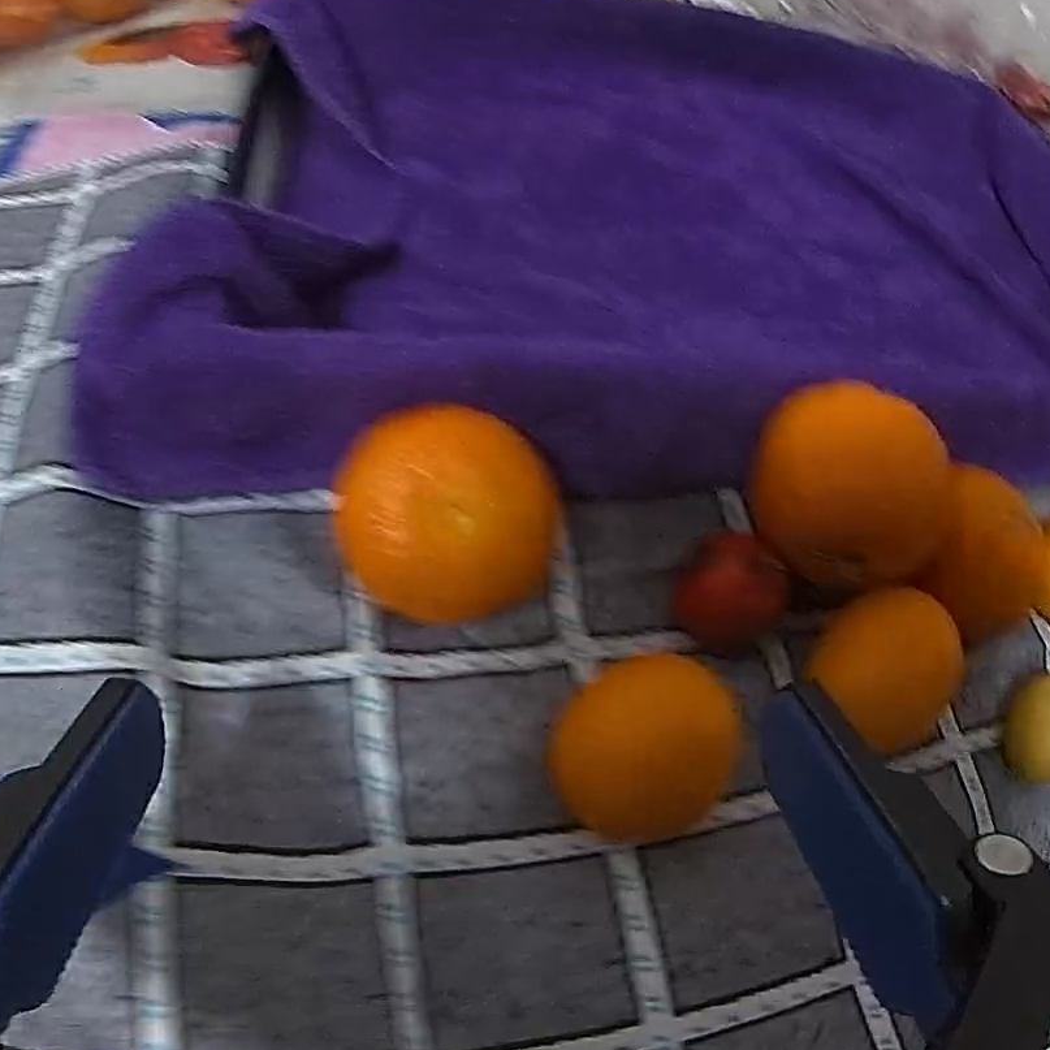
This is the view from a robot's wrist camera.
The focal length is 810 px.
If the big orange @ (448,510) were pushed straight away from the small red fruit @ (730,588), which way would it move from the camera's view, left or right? Left.
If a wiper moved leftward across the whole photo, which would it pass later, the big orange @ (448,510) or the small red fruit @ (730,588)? The big orange.
